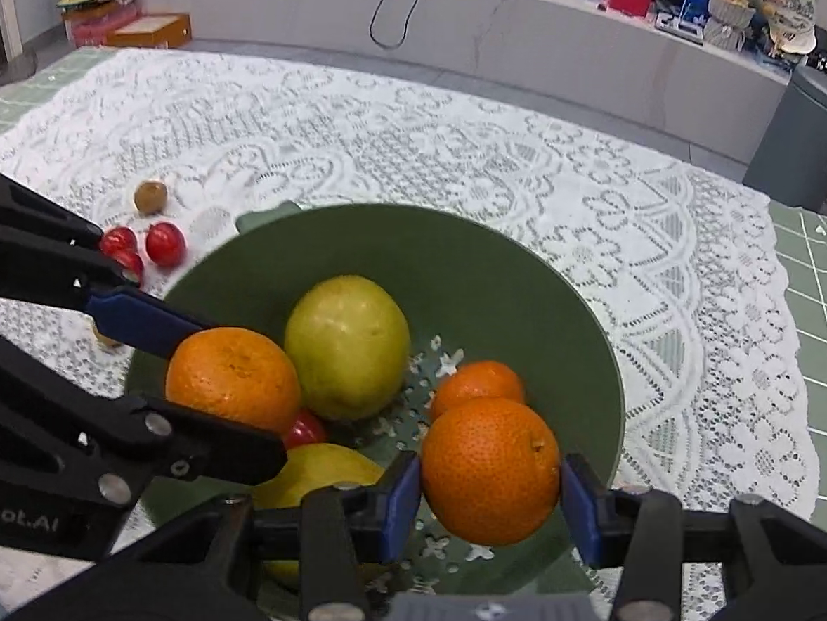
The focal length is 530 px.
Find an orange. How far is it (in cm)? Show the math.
Location: (490, 455)
Edge pixels: (488, 398), (492, 545)
Size in the image = √((492 - 488)² + (545 - 398)²) = 147 px
Physical size ≈ 4.2 cm
Distance from the camera = focal length · physical size / size in the image = 530 · 4.2 / 147 = 15.1 cm
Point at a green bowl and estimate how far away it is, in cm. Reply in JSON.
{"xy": [466, 287], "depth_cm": 26.3}
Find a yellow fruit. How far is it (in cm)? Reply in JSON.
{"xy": [346, 334], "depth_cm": 22.7}
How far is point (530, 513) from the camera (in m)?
0.139
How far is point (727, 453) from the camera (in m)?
0.287
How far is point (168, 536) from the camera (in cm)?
7.2
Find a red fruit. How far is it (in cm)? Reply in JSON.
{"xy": [166, 248], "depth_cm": 29.7}
